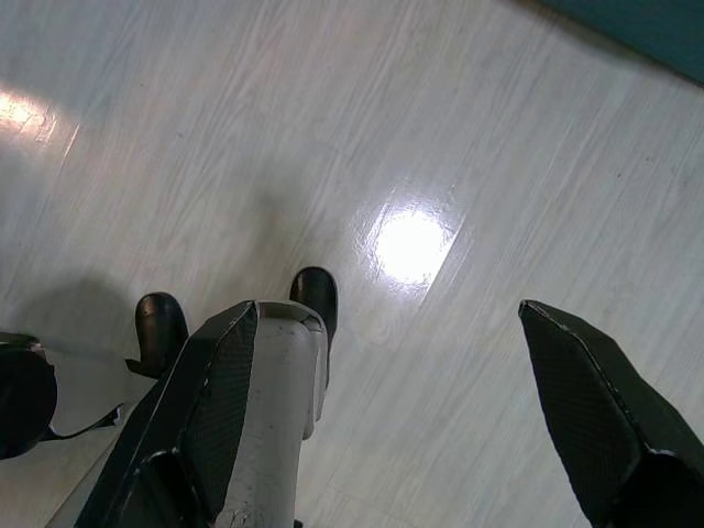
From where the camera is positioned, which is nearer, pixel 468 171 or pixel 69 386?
pixel 69 386

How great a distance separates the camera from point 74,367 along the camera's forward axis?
1.291 feet

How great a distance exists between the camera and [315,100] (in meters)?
0.605

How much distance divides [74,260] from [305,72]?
1.369 ft

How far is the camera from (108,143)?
621mm

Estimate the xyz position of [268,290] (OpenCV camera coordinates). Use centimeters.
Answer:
(-11.4, 4.7, 63.2)

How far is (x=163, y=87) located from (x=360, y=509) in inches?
26.22

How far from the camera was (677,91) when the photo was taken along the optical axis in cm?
59.1

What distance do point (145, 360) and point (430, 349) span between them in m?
0.401

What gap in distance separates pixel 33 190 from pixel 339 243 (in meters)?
0.432

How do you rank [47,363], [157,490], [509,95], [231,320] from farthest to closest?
[509,95] > [47,363] > [231,320] > [157,490]

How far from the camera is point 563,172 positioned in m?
0.601

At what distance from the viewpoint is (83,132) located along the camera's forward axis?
61.9cm

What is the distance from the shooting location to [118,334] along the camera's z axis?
63.5 cm

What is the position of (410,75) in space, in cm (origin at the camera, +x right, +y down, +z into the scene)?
(8.3, -24.6, 60.0)

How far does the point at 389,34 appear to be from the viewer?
1.964ft

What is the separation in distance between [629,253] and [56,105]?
823 mm

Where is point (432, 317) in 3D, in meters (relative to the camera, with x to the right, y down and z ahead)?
(0.118, 0.084, 0.630)

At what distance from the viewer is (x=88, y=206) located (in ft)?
2.048

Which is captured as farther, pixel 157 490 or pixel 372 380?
pixel 372 380

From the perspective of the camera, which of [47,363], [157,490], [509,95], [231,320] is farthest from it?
[509,95]

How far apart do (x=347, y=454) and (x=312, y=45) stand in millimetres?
577

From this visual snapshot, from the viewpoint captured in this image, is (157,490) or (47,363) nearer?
(157,490)
